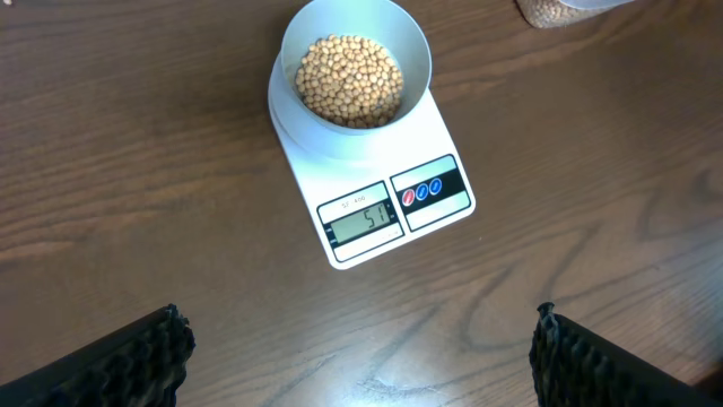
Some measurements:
closest between the surface at column 85, row 153 and the surface at column 447, row 69	the surface at column 85, row 153
closest between the surface at column 9, row 258 and the surface at column 454, row 66	the surface at column 9, row 258
depth to the scale seen at column 446, row 153	0.354 metres
distance from camera to the surface at column 97, row 103	0.333 metres
depth reading for the surface at column 345, row 123	0.315 metres
the surface at column 340, row 45 z distance from camera	0.322 metres
